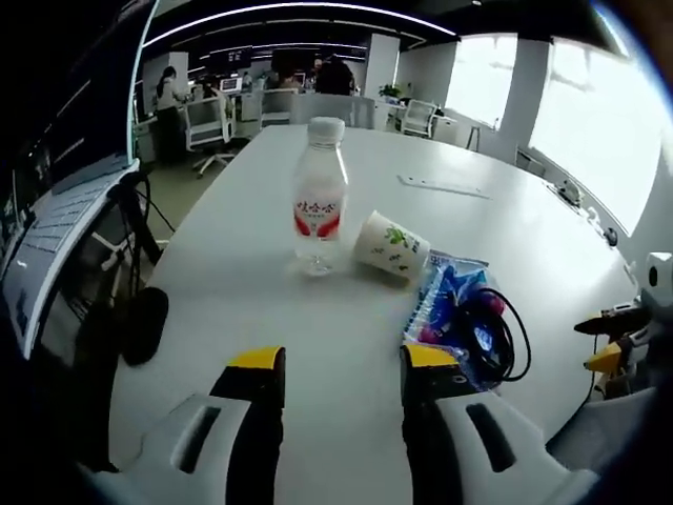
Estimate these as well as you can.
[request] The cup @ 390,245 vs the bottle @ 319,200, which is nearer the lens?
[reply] The bottle is closer to the camera.
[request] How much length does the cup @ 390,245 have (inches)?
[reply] Somewhere around 3 inches.
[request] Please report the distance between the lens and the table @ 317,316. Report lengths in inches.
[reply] That's 9 inches.
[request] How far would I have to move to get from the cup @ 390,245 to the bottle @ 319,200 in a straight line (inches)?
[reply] About 4 inches, straight-line.
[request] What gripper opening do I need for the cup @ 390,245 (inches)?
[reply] roughly 2 inches
